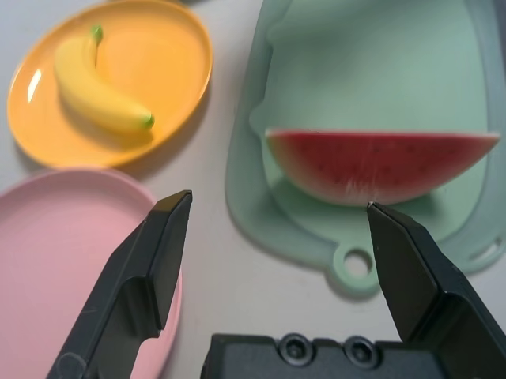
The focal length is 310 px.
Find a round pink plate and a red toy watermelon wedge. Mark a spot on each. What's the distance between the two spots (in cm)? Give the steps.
Round pink plate: at (70, 260), depth ≈ 25.1 cm
Red toy watermelon wedge: at (372, 161), depth ≈ 17.9 cm
Gap across the image ≈ 22.8 cm
Depth gap = 25.1 − 17.9 = 7.2 cm
Total distance = √(gap across the image² + depth gap²) = √(22.8² + 7.2²) = 23.9 cm
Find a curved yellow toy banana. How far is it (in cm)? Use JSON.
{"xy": [95, 91], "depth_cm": 28.5}
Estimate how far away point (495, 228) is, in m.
0.212
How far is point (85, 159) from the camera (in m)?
0.278
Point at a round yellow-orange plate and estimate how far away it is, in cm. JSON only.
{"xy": [178, 70], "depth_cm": 30.5}
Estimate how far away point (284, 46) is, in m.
0.300
